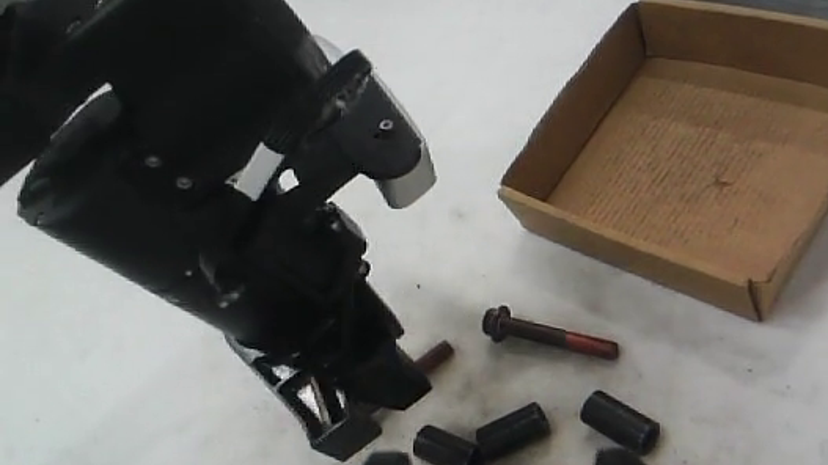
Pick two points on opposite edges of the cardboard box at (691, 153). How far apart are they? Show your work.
Actual size: about 15.7 cm
Opposite edges: (622, 268), (775, 15)
Size in pixels = sqrt((775 - 622)^2 + (268 - 15)^2) = 296 px
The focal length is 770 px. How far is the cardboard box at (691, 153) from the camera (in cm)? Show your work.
Distance from the camera = focal length * actual size / size in pixels = 770 * 15.7 / 296 = 40.8 cm
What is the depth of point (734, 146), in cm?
42.7
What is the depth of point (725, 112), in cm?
44.1
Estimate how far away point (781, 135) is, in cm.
41.9
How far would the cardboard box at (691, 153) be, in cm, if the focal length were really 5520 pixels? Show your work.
Distance from the camera = focal length * actual size / size in pixels = 5520 * 15.7 / 296 = 292.8 cm
